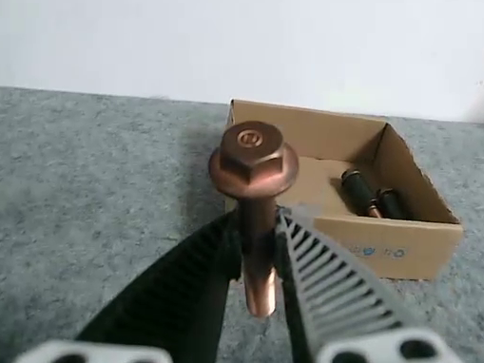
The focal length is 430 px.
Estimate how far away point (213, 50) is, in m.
0.447
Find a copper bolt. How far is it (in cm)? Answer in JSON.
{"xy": [253, 166], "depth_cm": 10.0}
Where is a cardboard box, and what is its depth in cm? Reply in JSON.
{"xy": [331, 143], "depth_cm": 40.8}
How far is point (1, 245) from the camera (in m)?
0.257
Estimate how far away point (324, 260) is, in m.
0.105
